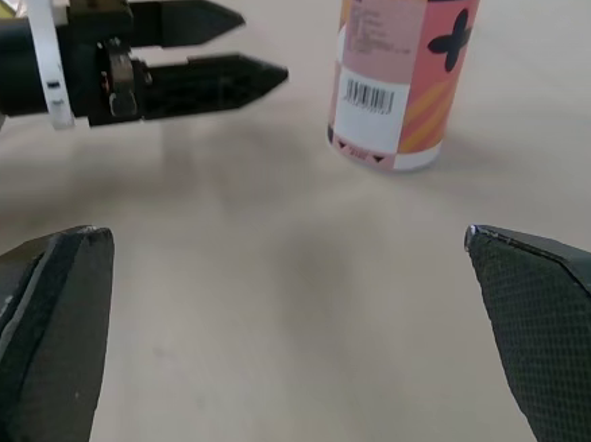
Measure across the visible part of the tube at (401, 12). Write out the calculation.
True size ≈ 6.4 cm
Endpoints: (341, 6), (474, 21)
Size in the image = √((474 − 341)² + (21 − 6)²) = 134 px
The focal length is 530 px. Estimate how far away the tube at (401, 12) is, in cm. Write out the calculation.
Depth = focal length × true size / size in the image = 530 × 6.4 / 134 = 25.3 cm
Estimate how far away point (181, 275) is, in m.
0.24
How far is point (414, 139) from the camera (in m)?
0.28
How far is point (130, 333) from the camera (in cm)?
21.3
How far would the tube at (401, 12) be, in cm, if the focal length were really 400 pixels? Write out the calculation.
Depth = focal length × true size / size in the image = 400 × 6.4 / 134 = 19.1 cm
